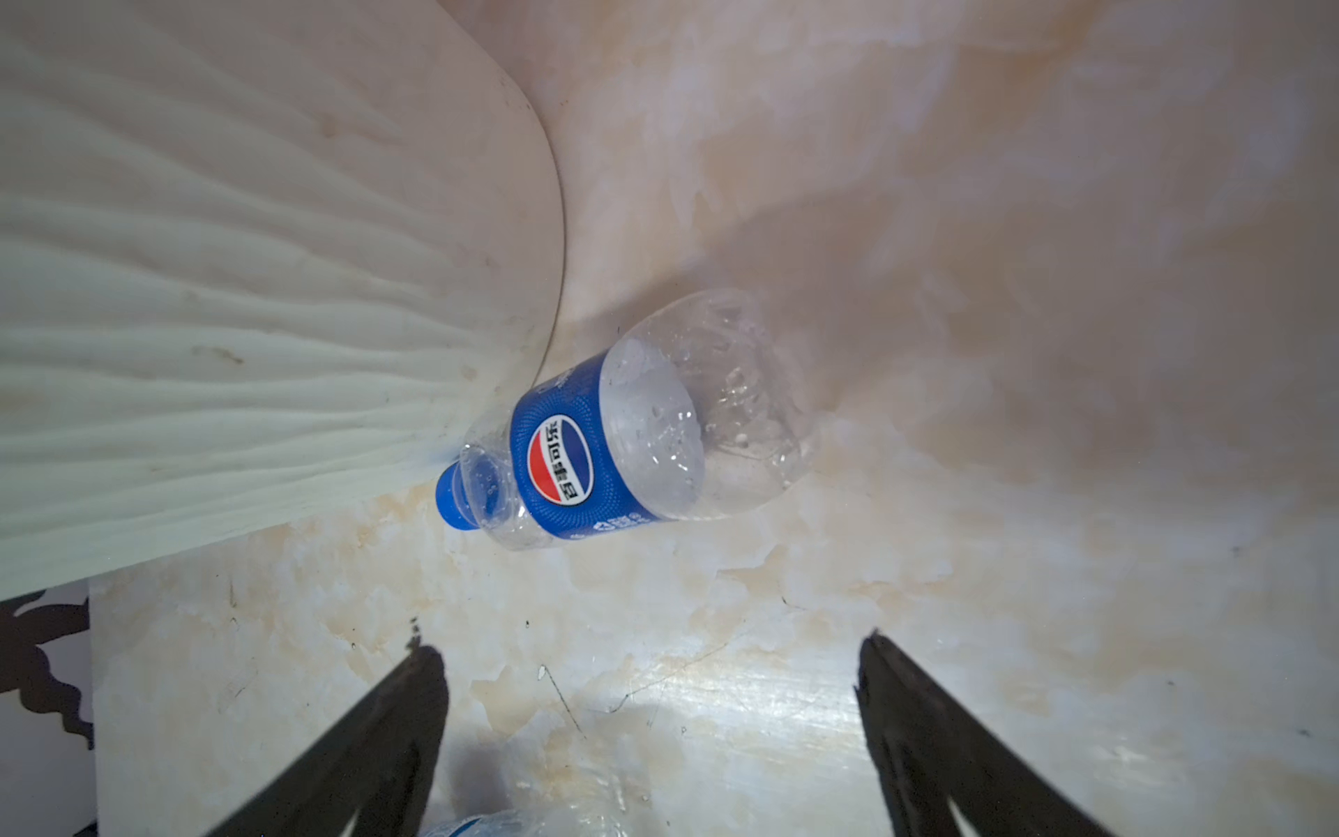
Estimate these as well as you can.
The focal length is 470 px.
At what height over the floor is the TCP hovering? 9.0 centimetres.
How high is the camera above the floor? 17.5 centimetres.
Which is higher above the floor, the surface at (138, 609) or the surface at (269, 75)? The surface at (269, 75).
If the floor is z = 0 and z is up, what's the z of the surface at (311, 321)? 10.5 centimetres.
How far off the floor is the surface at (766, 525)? 0.0 centimetres.
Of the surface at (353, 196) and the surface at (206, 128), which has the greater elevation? The surface at (206, 128).
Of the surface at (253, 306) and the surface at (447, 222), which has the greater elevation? The surface at (253, 306).
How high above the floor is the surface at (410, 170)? 8.2 centimetres.
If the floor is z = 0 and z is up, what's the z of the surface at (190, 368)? 12.7 centimetres.
